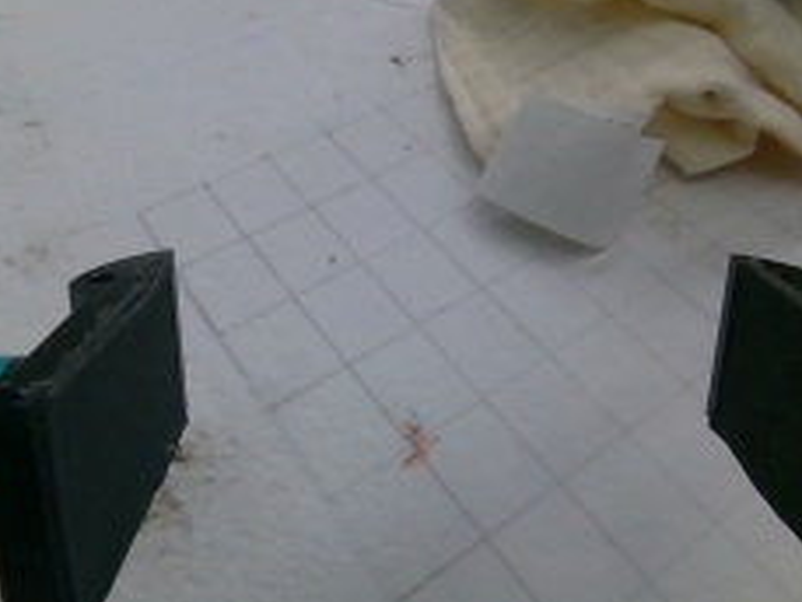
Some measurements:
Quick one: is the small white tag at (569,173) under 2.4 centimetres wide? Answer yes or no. No
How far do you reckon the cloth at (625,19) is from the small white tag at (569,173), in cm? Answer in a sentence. The cloth at (625,19) and the small white tag at (569,173) are 6.5 centimetres apart.
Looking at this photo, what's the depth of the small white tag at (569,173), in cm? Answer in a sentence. The picture puts the small white tag at (569,173) at a depth of 19.3 centimetres.
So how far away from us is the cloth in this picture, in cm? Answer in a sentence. In camera coordinates, the cloth has a depth of 22.6 centimetres.
